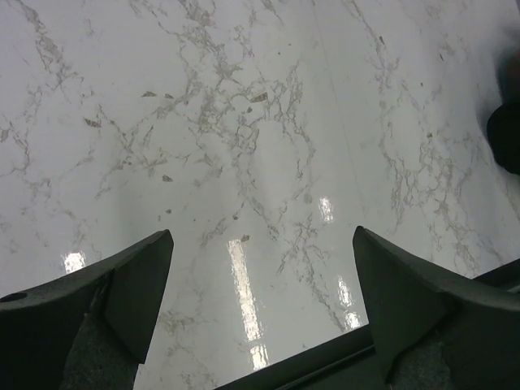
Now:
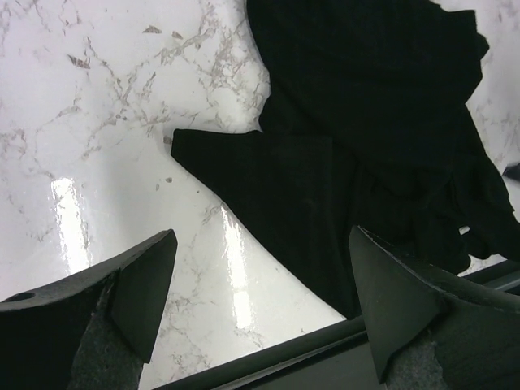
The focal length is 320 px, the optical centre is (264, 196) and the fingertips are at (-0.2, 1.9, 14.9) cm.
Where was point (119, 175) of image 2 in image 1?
[126, 210]
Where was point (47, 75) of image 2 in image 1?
[68, 135]
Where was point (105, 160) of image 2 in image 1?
[114, 198]
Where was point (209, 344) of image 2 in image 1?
[215, 362]
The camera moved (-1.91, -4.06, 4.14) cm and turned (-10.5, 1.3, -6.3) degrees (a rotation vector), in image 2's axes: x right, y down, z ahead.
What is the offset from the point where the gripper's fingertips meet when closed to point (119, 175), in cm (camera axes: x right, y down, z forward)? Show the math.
Match in image 1: (126, 210)
Lens distortion: small
With the camera's turn undone = (126, 210) rotated by (10.5, -1.3, 6.3) degrees = (118, 135)
Parallax in y = 135 − 175 = -40 px
Pixels from centre = 135 − 196 = -61 px
Depth = (focal length × move down − pixels from centre × move ahead) / parallax = (320 × (-4.06) − (-61) × 4.14) / (-40) = (-1299.2 − (-252.54)) / (-40) = -1046.66 / (-40) = 26.2 cm
Right of the camera = (x − centre x) × depth / focal length = (119 − 264) × 26.2 / 320 = -11.9 cm
Down from the camera = (y − centre y) × depth / focal length = (175 − 196) × 26.2 / 320 = -1.7 cm
Offset = (right, down, depth) − fingertips = (-11.9, -1.7, 26.2) − (-0.2, 1.9, 14.9) = (-11.7, -3.6, 11.3) cm
Would the fingertips close on that exact spot? no
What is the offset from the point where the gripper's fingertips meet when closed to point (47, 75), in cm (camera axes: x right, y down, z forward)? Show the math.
Match in image 1: (68, 135)
Lens distortion: small
With the camera's turn undone = (68, 135) rotated by (10.5, -1.3, 6.3) degrees = (57, 46)
Parallax in y = 46 − 75 = -29 px
Pixels from centre = 46 − 196 = -150 px
Depth = (focal length × move down − pixels from centre × move ahead) / parallax = (320 × (-4.06) − (-150) × 4.14) / (-29) = (-1299.2 − (-621)) / (-29) = -678.2 / (-29) = 23.4 cm
Right of the camera ≈ -16.1 cm
Down from the camera ≈ -9.0 cm
Offset = (right, down, depth) − fingertips = (-16.1, -9.0, 23.4) − (-0.2, 1.9, 14.9) = (-15.9, -10.9, 8.5) cm
Would the fingertips close on that exact spot? no
